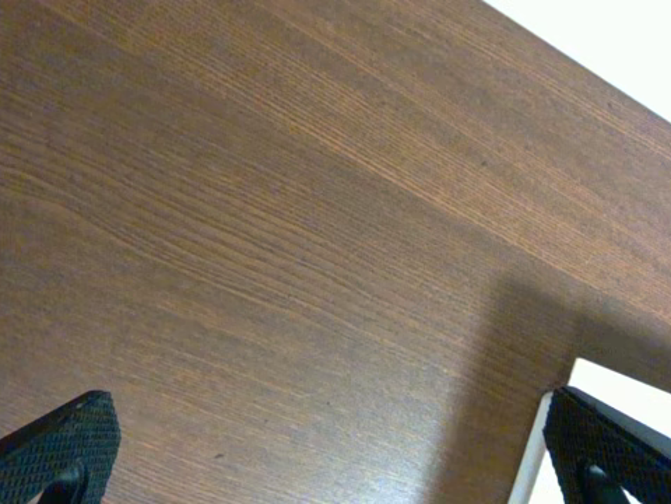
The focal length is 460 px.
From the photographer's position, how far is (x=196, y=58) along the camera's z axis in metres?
0.271

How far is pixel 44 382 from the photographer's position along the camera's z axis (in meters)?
0.250

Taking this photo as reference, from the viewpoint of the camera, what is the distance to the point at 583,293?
33.8 centimetres

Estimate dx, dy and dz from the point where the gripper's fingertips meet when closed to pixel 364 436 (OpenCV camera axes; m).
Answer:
(0.020, 0.086, 0.201)

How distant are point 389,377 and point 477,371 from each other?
6.6 centimetres

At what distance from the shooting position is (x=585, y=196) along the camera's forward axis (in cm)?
33.9

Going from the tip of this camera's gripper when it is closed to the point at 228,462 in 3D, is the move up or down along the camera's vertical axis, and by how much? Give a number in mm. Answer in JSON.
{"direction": "down", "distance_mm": 94}

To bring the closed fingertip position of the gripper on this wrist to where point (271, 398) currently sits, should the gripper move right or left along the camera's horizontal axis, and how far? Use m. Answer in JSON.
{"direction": "left", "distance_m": 0.039}

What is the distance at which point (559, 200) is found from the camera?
1.094 ft

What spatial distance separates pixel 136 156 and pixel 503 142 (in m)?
0.244

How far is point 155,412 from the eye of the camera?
0.264 m

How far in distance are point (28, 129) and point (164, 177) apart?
0.075 m

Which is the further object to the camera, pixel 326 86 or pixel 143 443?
pixel 326 86

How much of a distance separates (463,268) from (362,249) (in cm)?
7.4

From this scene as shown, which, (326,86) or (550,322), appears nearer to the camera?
(326,86)

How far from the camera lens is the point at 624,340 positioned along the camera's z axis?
348mm

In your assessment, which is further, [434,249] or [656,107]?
[656,107]

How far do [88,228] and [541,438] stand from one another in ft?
1.073

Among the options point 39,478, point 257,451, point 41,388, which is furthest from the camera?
point 257,451

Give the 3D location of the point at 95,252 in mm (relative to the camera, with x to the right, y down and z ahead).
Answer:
(-136, 0, 257)

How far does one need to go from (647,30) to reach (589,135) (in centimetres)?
7.6

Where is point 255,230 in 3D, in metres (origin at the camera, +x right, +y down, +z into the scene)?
(-0.049, -0.013, 0.279)

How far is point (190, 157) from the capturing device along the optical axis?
27.0cm

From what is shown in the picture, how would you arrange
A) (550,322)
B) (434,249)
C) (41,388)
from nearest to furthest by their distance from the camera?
(41,388)
(434,249)
(550,322)

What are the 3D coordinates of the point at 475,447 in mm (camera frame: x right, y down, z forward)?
(98, 136, 316)

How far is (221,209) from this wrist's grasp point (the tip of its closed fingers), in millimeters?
200

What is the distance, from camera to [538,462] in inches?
12.34
